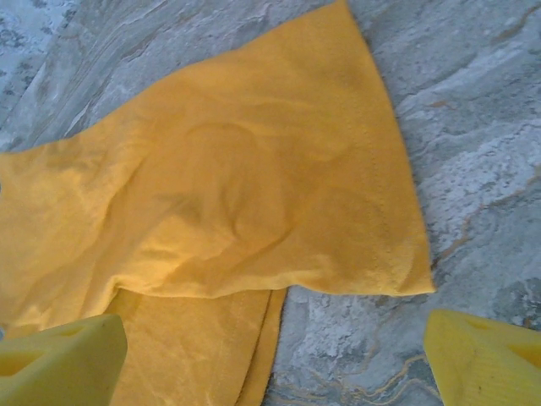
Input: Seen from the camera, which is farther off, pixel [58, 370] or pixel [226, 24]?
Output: It would be pixel [226, 24].
